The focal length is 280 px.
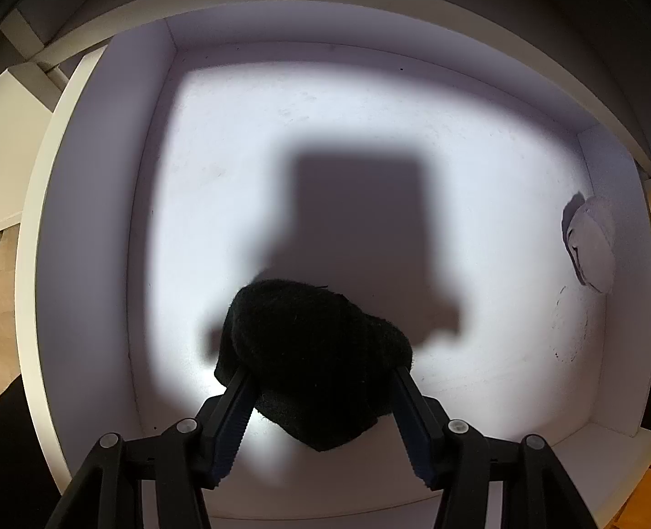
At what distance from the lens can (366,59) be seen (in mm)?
146

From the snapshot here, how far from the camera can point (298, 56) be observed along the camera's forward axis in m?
0.141

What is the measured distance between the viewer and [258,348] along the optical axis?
0.324 ft

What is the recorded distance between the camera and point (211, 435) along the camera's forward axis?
59mm

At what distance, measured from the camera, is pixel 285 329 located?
0.102 m

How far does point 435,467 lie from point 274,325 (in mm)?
74

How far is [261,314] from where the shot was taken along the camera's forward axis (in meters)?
0.104

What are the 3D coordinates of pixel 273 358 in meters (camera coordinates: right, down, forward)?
(-0.019, 0.034, 0.097)

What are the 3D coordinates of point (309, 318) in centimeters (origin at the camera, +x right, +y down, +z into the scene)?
(-0.6, 2.1, 10.6)

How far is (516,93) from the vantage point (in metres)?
0.159

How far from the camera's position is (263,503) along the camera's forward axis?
11.4cm
